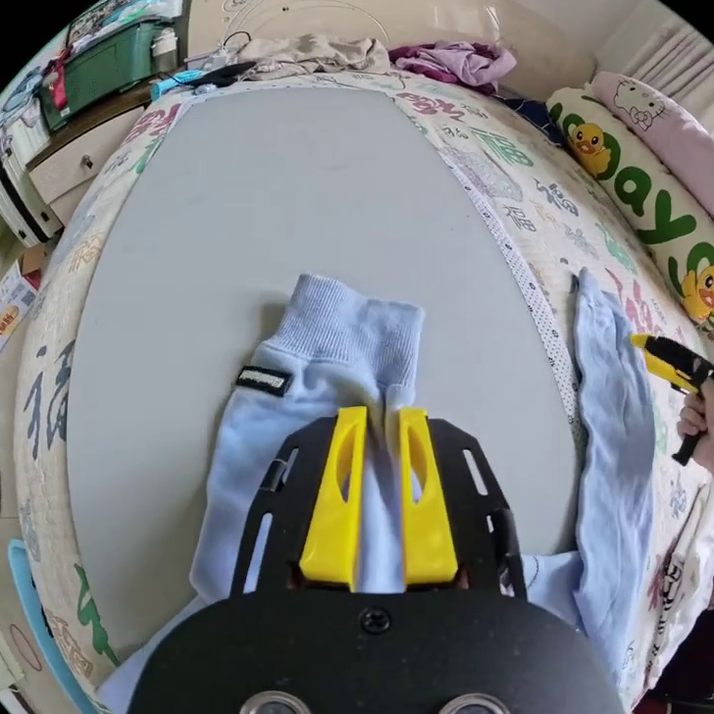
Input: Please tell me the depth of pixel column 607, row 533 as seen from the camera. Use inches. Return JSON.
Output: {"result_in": 6.2}
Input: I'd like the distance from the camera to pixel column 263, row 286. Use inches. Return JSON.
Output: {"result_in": 8.7}
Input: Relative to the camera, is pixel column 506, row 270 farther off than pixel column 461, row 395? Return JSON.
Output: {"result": true}
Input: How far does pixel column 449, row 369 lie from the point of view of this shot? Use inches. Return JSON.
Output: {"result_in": 8.4}
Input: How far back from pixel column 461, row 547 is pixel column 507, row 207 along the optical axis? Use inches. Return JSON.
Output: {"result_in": 12.0}
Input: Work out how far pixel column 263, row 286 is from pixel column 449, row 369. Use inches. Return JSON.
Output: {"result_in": 6.5}
